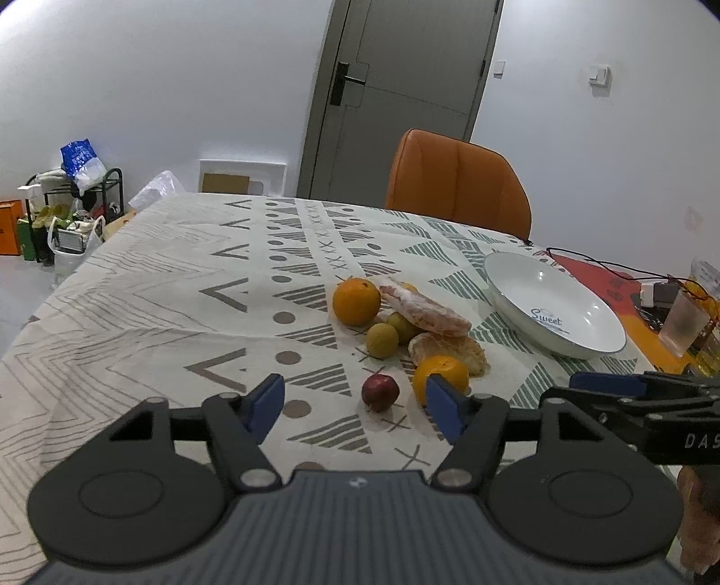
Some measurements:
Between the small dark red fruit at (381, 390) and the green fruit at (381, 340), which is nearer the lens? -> the small dark red fruit
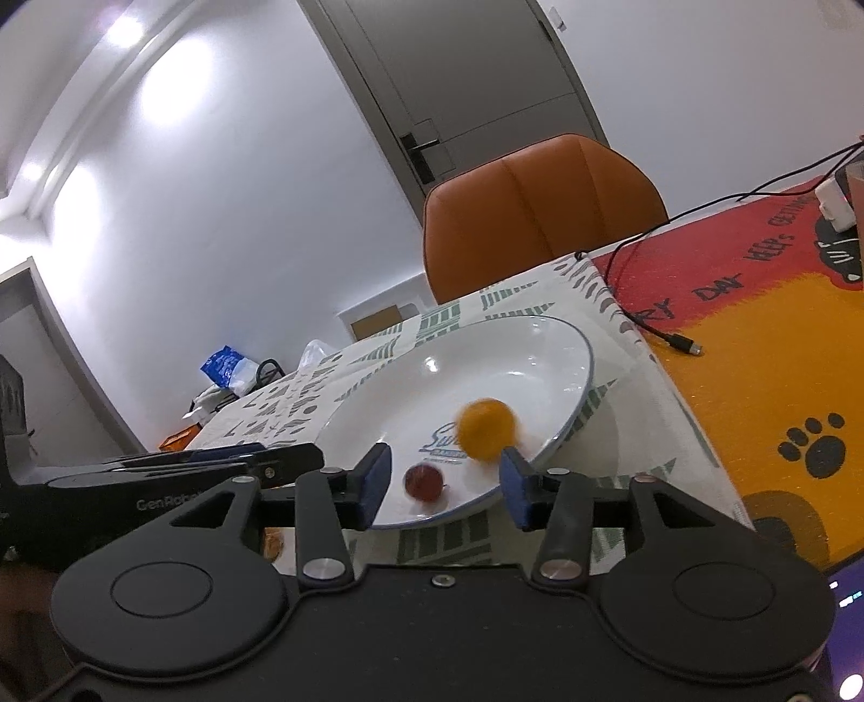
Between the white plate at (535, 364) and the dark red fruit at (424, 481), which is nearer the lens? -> the dark red fruit
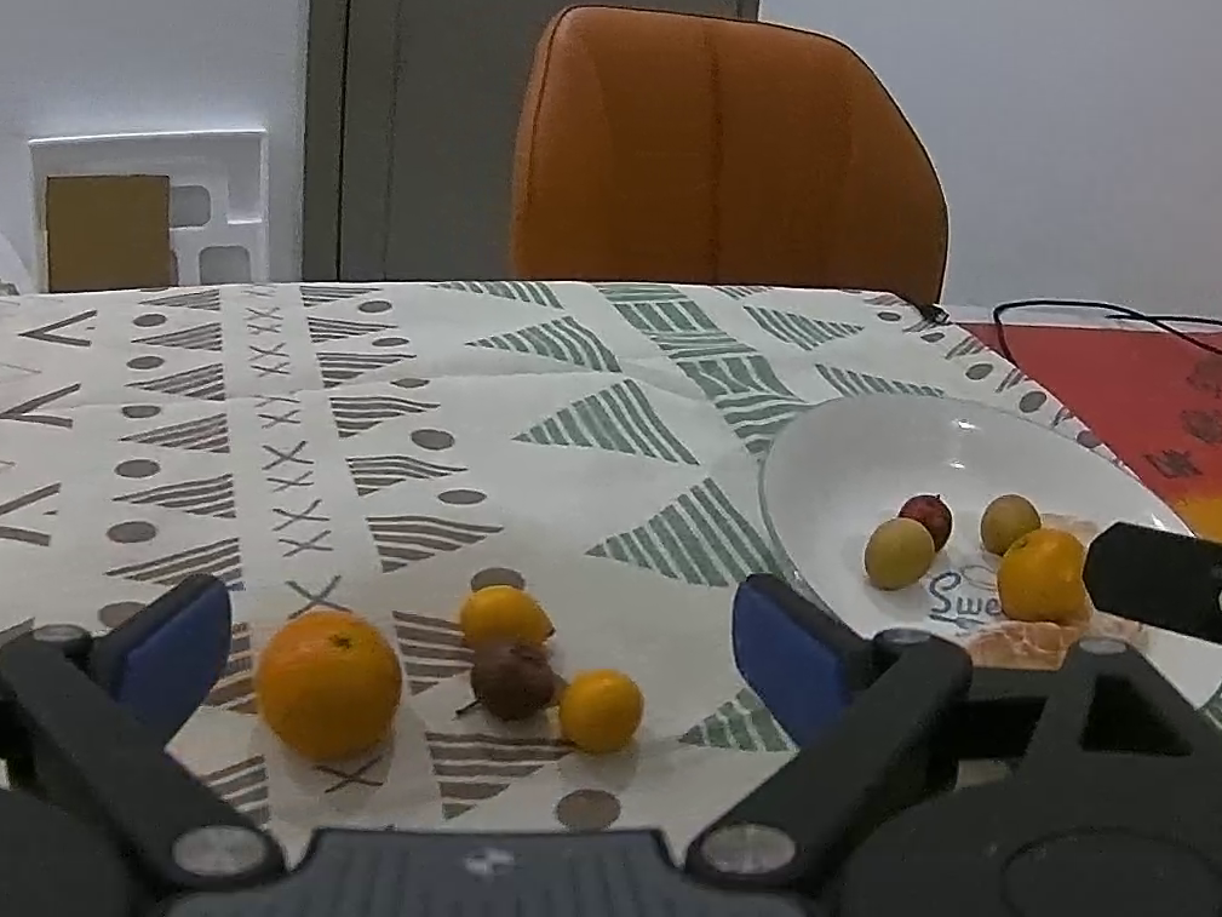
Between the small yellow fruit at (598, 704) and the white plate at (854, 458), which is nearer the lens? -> the small yellow fruit
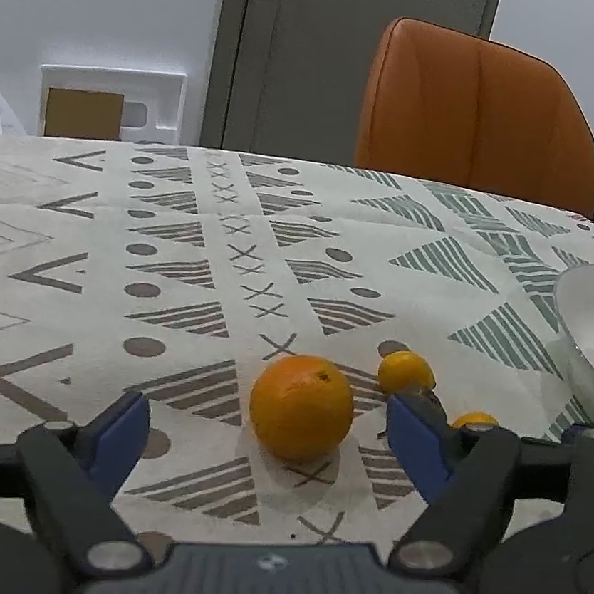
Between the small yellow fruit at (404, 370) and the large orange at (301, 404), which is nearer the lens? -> the large orange
